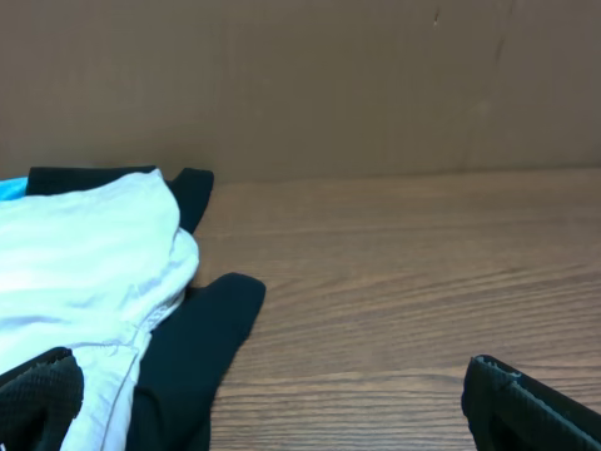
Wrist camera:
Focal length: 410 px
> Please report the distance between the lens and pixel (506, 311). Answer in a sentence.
In this image, the depth of pixel (506, 311) is roughly 37.2 cm.
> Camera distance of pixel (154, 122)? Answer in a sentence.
The estimated depth of pixel (154, 122) from the camera is 54.9 cm.
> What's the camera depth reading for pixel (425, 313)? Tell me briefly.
The image puts pixel (425, 313) at a depth of 36.6 cm.
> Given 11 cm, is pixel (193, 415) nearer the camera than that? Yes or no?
no
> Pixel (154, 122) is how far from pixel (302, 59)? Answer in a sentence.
The segment joining pixel (302, 59) and pixel (154, 122) has a length of 21.7 cm.
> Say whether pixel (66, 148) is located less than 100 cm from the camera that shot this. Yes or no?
yes
